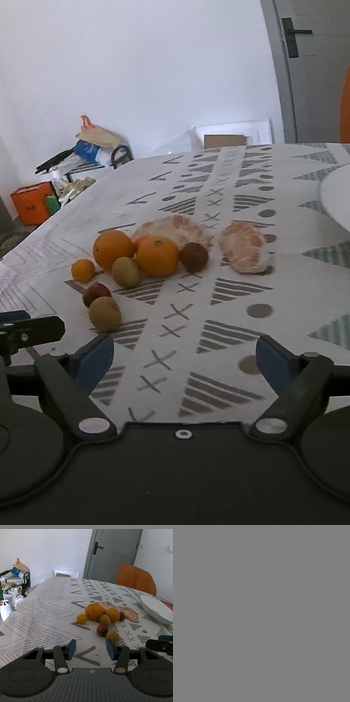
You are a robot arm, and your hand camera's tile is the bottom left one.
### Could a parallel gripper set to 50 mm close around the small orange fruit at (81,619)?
yes

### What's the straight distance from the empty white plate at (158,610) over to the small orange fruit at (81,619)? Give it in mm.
about 384 mm

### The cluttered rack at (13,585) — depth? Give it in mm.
about 1227 mm

